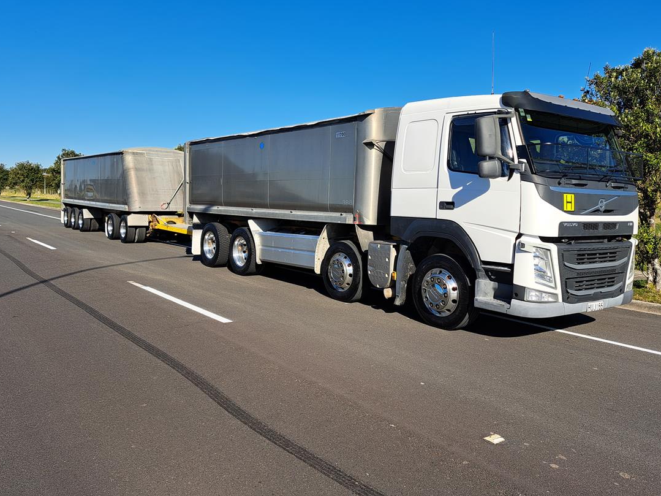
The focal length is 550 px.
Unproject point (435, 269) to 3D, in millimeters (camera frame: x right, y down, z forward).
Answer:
(1402, 284, 7289)

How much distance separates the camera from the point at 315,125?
9.35m

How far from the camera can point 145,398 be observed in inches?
182

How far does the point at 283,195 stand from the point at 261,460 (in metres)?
7.10

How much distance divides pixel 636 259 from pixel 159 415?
360 inches

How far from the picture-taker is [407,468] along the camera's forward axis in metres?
3.56

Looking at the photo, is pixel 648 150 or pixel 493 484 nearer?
pixel 493 484

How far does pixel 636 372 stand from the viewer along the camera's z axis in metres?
5.69

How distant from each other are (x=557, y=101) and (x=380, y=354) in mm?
3794

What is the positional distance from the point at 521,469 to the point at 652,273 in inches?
311

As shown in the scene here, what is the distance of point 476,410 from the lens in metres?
4.54

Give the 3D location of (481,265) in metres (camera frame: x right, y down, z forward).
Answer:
(1.86, 0.22, 6.73)

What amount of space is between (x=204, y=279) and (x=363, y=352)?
18.8 ft

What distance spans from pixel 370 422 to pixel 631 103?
864 centimetres

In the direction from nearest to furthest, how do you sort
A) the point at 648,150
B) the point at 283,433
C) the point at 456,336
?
the point at 283,433
the point at 456,336
the point at 648,150

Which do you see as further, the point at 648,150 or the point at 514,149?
the point at 648,150

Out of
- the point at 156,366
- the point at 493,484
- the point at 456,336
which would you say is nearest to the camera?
the point at 493,484

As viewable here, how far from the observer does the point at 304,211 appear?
977cm

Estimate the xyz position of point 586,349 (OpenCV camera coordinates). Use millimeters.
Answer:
(3035, 1197, 6520)

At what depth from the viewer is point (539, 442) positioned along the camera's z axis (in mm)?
4001

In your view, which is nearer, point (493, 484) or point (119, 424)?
point (493, 484)

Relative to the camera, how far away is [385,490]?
329cm

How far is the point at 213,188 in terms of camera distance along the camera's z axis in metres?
12.8
